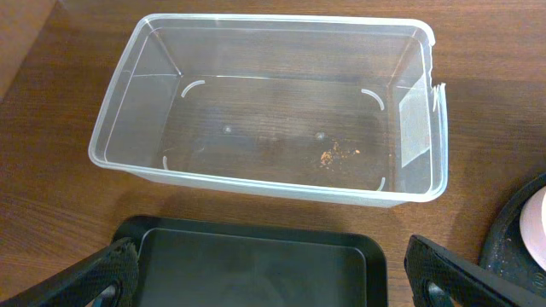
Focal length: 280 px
Q: What is the remaining forward travel for the fingers to reach the black tray at column 213, row 264?
A: 5.7 in
Q: How far apart sideways are the gripper tips and the black tray at column 213, row 264, and in what direction?
A: Left by 2.6 in
Q: In the camera on the hand, the black tray at column 213, row 264 is how much up or down from the gripper center line?
A: Down by 6.6 in
